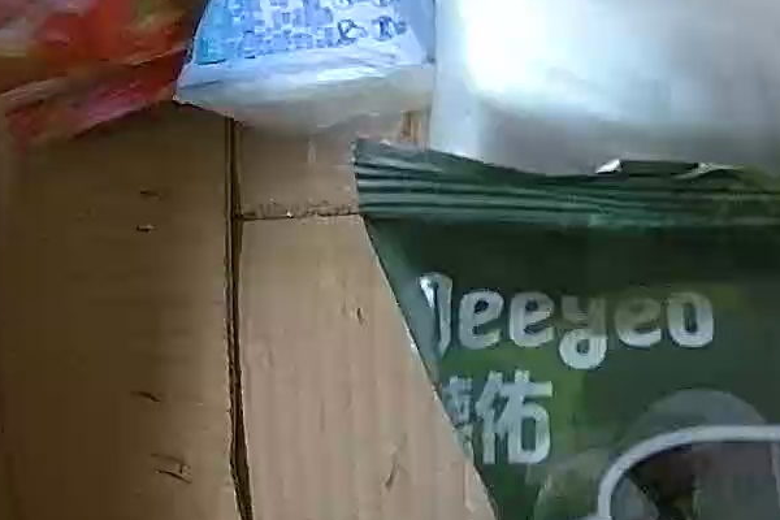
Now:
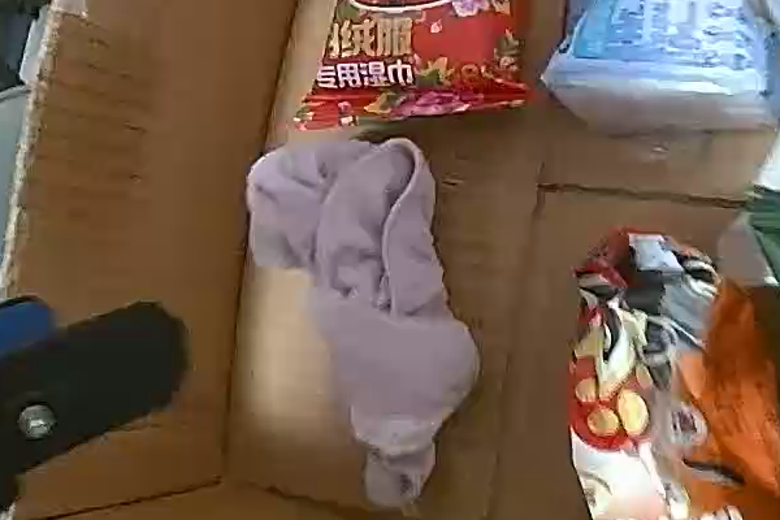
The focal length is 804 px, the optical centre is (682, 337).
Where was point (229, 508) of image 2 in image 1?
out of view
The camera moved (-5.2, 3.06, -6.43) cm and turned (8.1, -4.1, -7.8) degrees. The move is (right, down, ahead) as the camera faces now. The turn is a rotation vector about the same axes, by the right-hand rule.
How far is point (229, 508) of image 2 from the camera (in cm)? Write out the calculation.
Same point in image 1: out of view, so can't triangulate
Depth by eye ≈ 25.1 cm
